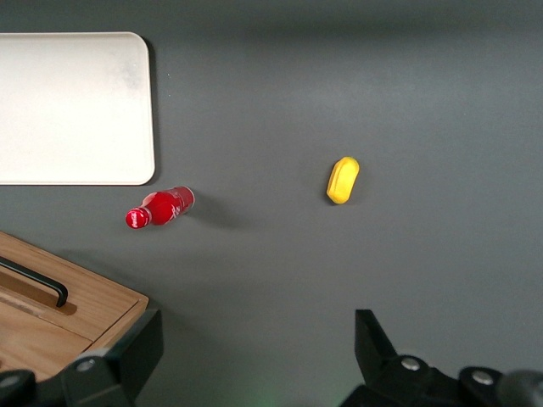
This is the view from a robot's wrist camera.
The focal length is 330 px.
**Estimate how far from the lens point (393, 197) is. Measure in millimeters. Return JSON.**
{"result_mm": 604}

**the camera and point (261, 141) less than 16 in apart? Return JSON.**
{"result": false}

